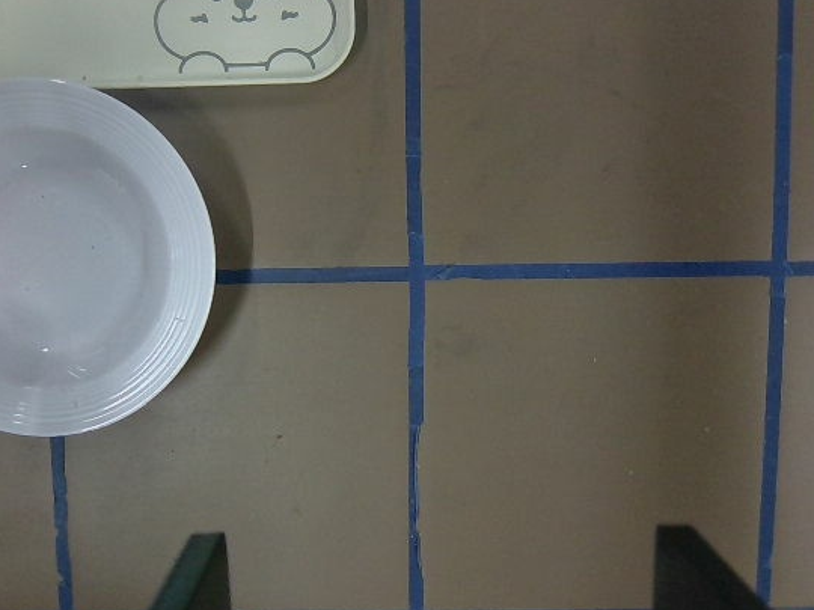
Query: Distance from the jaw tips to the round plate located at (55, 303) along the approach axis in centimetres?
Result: 30.8
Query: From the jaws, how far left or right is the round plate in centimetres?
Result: left: 23.2
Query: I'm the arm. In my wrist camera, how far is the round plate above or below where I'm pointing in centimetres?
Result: up: 1.6
